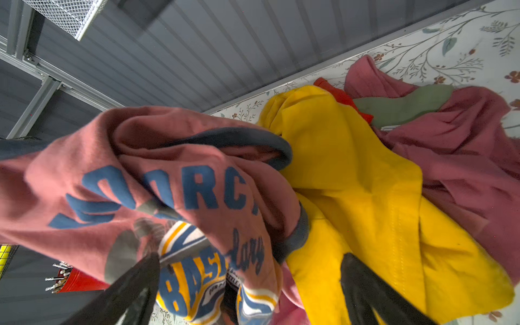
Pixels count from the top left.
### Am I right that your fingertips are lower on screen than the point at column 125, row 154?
yes

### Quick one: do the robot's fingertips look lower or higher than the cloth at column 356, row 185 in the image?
lower

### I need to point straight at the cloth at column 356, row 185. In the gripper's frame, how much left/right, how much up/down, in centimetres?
right by 11.4 centimeters, then down by 2.3 centimeters

